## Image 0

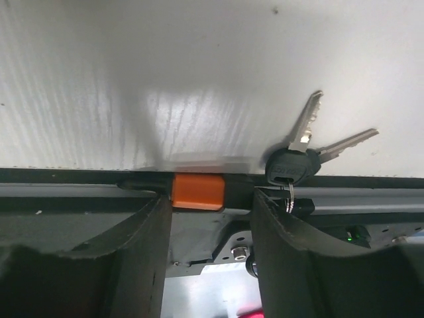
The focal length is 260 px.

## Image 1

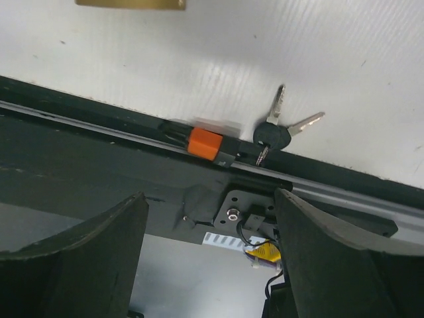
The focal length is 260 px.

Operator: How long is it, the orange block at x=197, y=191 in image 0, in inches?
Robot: Maybe 1.1 in.
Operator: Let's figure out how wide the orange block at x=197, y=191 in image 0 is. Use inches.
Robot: It measures about 0.7 in.
